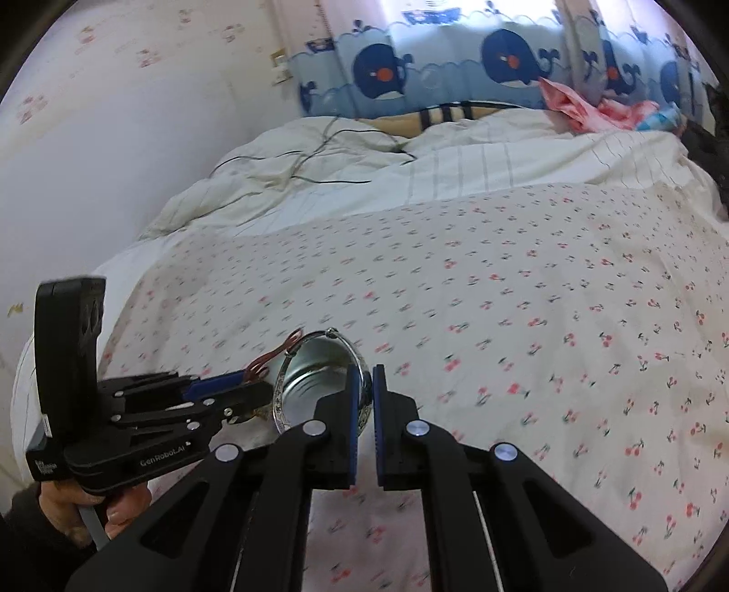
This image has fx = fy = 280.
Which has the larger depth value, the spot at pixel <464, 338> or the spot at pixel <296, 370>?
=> The spot at pixel <464, 338>
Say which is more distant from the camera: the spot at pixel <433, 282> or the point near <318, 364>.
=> The spot at pixel <433, 282>
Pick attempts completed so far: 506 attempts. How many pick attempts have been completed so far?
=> So far, 506 attempts have been completed.
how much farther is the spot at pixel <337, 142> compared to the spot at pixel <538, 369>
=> Approx. 64.4 centimetres
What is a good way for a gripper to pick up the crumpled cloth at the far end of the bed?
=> Pinch a fold and lift gently.
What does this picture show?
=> A black gripper is over a bed with a flower-patterned sheet, near a shiny rounded object, while a person's hand holds another black device at the left and a patterned curtain hangs behind.
